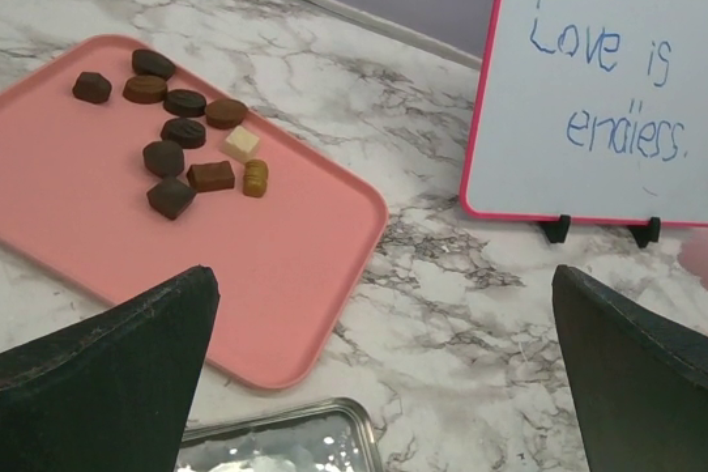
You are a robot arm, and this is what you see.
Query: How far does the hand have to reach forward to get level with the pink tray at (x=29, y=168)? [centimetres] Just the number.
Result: 20.6
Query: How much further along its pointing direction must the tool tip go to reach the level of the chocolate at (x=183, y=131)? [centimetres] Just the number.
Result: 27.1
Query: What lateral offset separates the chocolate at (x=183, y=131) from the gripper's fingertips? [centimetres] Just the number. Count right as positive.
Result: -18.0
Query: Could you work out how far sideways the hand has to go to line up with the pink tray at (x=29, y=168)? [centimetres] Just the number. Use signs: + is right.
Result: -26.9
